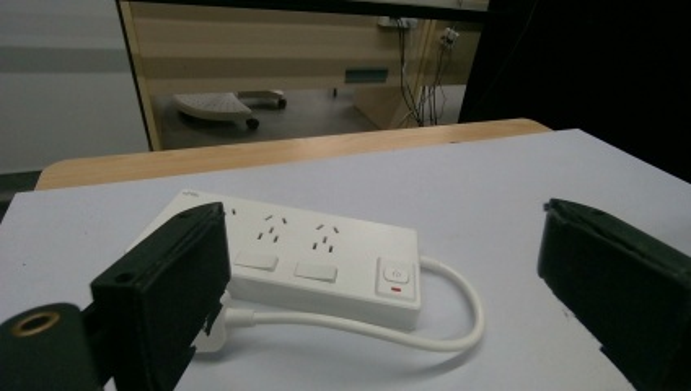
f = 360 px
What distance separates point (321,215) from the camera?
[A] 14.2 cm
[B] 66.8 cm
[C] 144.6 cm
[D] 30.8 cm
[D]

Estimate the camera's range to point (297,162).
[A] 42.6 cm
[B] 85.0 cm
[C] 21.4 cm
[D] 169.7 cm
[A]

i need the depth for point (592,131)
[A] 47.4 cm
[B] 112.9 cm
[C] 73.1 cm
[B]

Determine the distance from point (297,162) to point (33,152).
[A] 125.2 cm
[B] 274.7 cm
[A]

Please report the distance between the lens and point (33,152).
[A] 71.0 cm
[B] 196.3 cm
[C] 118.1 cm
[C]

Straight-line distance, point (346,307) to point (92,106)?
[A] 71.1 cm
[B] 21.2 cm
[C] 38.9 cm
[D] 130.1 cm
[D]

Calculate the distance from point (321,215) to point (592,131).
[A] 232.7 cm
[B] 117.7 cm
[B]

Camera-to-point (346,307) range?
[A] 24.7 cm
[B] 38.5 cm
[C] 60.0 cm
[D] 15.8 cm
[A]

